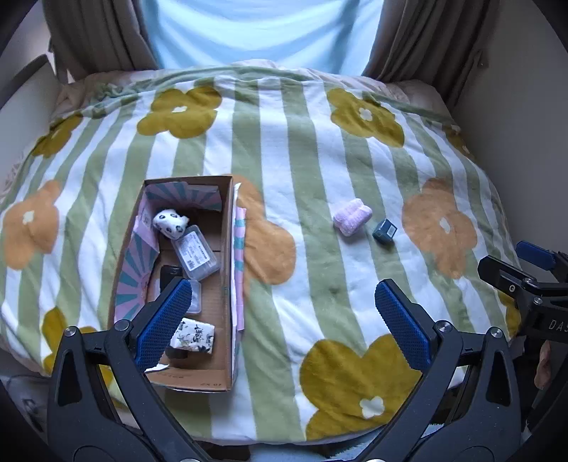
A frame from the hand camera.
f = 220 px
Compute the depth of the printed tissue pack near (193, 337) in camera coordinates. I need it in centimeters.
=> 29.1 cm
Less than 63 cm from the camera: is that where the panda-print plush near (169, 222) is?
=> yes
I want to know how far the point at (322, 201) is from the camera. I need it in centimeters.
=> 47.1 cm
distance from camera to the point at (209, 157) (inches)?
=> 18.8 in
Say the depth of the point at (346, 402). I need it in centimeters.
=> 26.0 cm
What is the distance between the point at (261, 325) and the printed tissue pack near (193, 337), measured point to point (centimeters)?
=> 11.4 cm
